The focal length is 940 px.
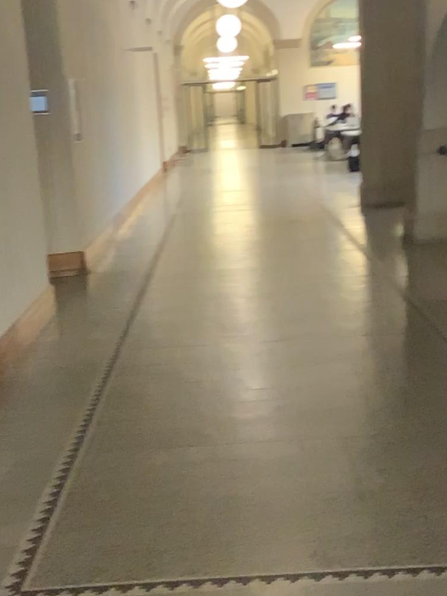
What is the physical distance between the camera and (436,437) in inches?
165

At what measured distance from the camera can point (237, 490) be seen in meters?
3.78

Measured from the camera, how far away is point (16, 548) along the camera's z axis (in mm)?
3376

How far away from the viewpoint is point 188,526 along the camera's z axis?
3495mm

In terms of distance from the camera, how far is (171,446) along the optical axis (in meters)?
4.28

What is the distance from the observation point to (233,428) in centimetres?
445
